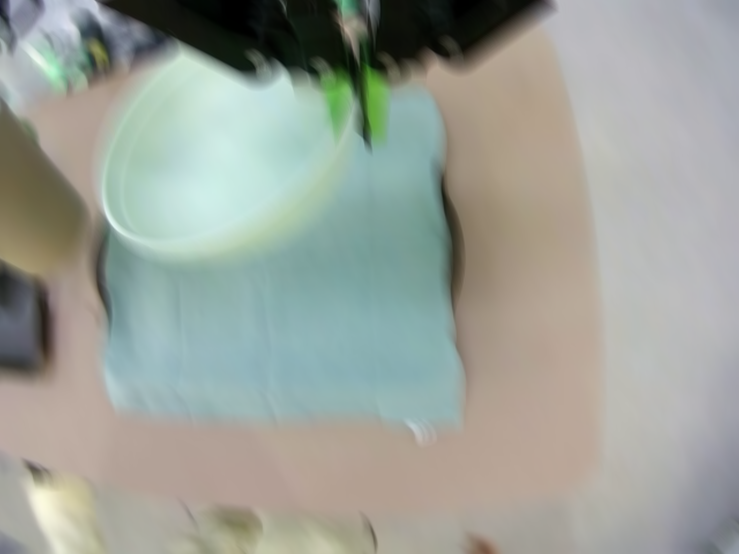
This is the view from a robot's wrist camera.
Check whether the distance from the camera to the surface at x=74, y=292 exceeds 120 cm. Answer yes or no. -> No.
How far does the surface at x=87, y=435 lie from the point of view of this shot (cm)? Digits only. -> 46.8
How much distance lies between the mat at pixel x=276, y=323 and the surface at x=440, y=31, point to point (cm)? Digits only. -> 38.4
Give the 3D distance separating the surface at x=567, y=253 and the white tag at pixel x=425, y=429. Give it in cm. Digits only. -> 23.5
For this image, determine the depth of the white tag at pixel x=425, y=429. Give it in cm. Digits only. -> 40.7
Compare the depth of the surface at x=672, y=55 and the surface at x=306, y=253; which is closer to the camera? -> surface at x=306, y=253
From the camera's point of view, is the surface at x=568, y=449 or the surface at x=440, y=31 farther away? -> surface at x=568, y=449
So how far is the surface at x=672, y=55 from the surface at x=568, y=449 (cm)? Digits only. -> 145.4
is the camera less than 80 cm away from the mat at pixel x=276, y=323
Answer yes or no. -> Yes.
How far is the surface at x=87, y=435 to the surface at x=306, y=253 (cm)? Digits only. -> 43.1
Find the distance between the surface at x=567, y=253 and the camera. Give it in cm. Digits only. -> 40.5
